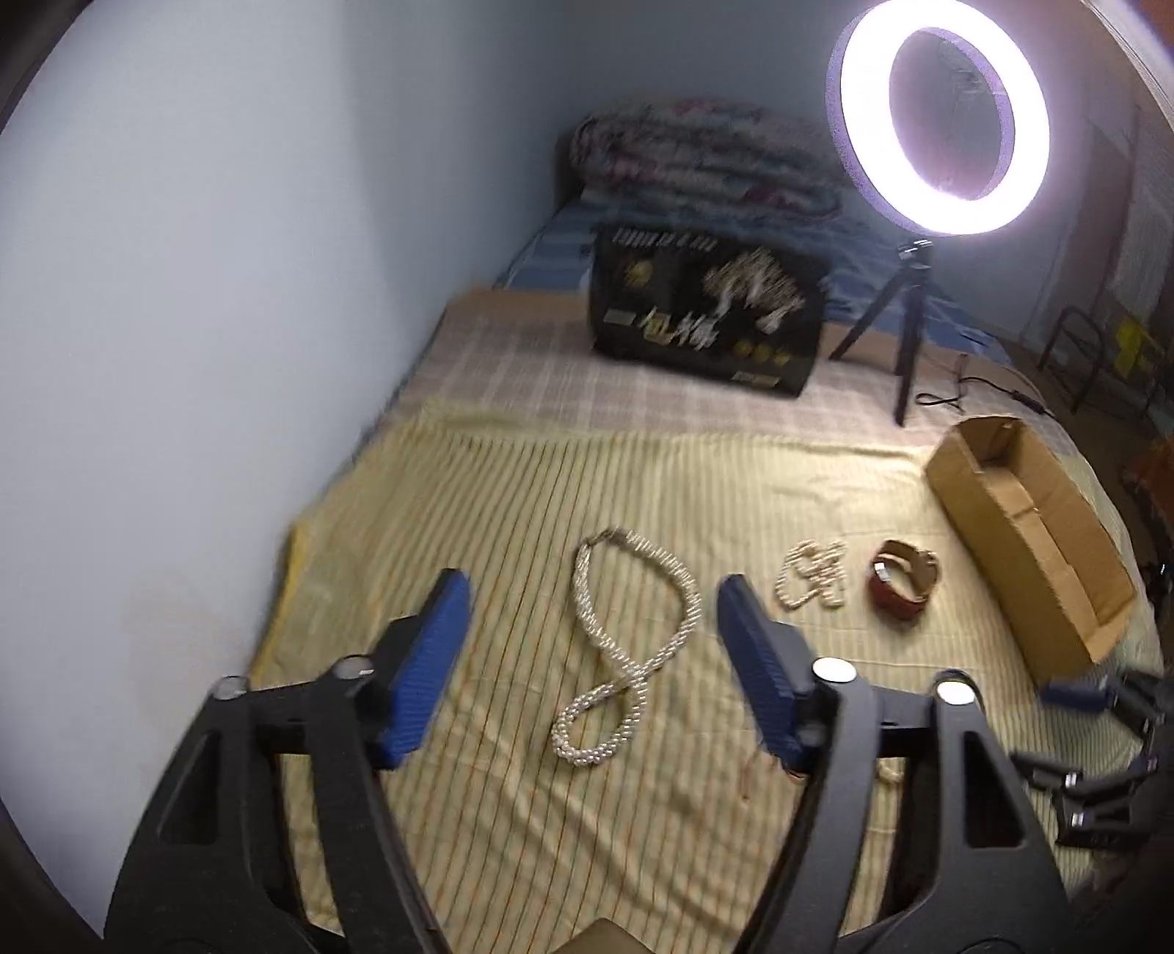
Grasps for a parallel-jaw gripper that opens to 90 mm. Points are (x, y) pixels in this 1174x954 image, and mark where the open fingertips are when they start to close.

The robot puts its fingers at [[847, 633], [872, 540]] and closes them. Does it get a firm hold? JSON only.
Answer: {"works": false, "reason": "slips"}

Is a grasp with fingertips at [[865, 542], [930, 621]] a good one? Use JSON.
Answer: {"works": true}

